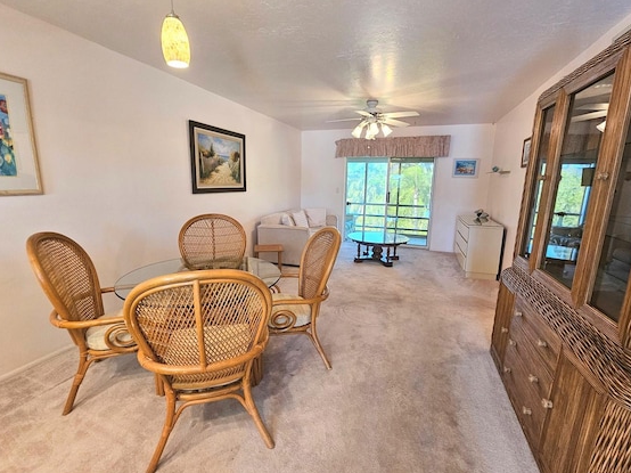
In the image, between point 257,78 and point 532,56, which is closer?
point 532,56

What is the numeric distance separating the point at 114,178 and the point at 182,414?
1.95 meters

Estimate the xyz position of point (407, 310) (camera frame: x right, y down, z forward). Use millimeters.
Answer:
(961, 773, 2983)

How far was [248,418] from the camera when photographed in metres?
1.61

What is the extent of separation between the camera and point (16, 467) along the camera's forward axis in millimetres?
1311

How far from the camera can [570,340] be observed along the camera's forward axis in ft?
3.74

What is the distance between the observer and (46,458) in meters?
1.35

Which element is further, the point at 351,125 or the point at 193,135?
the point at 351,125

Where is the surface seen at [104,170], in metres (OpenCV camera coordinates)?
(-1.75, -0.55, 2.32)

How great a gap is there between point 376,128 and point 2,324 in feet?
12.8

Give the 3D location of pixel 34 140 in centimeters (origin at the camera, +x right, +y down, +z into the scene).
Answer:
(-190, -65, 189)

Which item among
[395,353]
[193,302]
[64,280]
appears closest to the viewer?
[193,302]

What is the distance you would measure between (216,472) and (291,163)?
16.6ft

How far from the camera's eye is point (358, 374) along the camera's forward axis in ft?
6.54

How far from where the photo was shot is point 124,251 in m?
2.55

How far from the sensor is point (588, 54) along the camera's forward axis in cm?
217

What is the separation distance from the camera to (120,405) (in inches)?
66.0

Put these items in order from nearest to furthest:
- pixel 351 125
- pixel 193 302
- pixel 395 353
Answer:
1. pixel 193 302
2. pixel 395 353
3. pixel 351 125

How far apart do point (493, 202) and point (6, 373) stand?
232 inches

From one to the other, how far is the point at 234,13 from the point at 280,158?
3534 mm

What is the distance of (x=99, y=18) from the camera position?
182 cm

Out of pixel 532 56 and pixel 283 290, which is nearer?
pixel 532 56

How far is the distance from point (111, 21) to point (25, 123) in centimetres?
88
